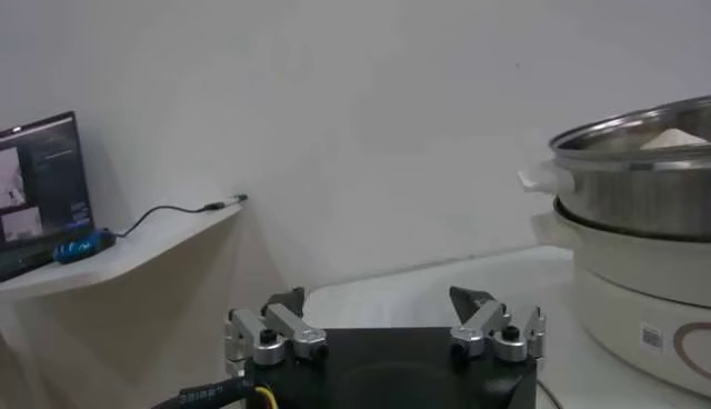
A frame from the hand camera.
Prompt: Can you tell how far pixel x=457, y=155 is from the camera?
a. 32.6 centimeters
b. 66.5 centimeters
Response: b. 66.5 centimeters

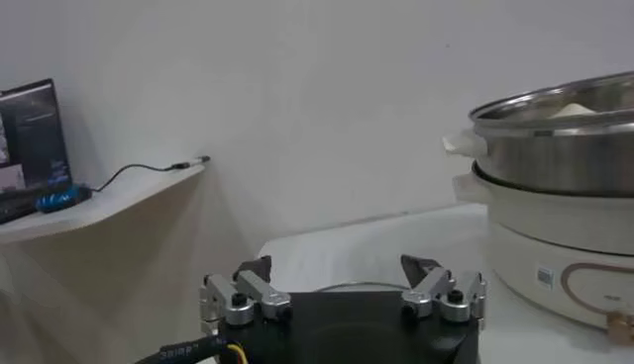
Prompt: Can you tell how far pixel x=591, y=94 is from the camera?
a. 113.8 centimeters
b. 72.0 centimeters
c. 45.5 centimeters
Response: c. 45.5 centimeters

